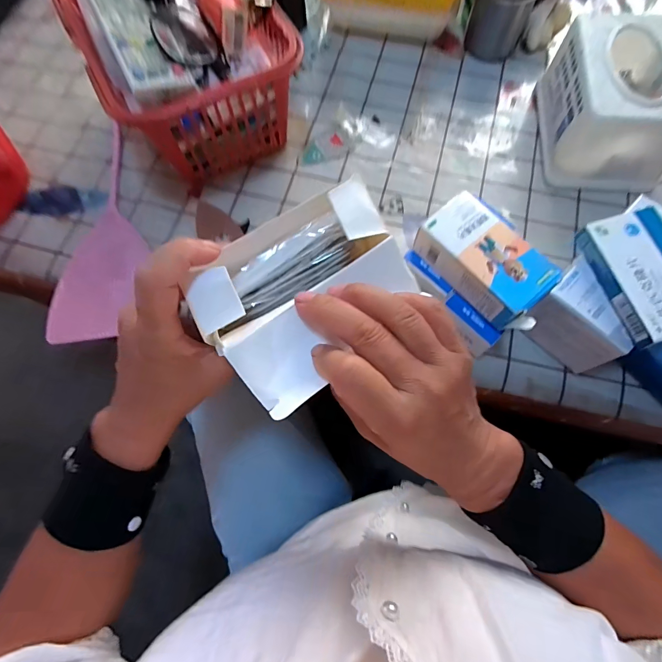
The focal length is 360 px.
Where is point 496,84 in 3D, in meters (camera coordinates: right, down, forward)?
(0.205, -0.298, 0.451)

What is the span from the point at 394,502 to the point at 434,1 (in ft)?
1.824

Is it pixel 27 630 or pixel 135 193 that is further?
pixel 135 193

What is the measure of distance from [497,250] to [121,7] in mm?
372

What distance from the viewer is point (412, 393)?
0.562 feet

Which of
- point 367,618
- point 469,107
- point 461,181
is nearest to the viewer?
point 367,618

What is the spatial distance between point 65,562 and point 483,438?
274 millimetres

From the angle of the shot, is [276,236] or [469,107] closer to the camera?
[276,236]

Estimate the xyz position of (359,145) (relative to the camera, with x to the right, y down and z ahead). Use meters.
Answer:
(0.035, -0.209, 0.425)

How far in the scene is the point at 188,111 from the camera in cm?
31.5

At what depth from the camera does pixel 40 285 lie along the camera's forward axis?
396mm

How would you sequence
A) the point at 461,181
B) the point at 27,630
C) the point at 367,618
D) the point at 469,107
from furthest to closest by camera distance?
the point at 469,107 → the point at 461,181 → the point at 27,630 → the point at 367,618

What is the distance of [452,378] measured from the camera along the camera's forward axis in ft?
0.592

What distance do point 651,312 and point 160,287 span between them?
0.317 metres

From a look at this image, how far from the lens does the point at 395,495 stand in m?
0.326

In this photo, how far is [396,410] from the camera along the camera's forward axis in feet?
0.552

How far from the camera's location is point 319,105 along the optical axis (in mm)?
453

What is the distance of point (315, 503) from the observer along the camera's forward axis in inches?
16.09

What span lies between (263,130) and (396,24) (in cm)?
23.7

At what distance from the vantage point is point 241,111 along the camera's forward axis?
1.179 ft

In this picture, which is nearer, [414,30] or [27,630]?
[27,630]

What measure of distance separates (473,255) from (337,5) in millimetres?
393

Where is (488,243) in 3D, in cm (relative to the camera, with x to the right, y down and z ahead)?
(12.7, -6.8, 28.6)
